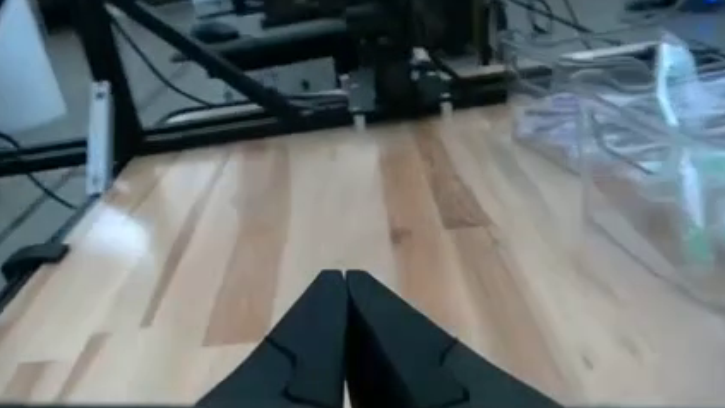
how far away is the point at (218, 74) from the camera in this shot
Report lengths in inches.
26.7 in.

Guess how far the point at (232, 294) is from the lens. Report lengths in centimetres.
40.9 cm.

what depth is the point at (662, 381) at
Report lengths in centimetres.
30.0 cm.

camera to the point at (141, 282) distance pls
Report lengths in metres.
0.437 m.

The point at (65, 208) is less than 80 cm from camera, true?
Yes.

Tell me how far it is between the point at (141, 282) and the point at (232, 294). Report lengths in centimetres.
8.8 cm.

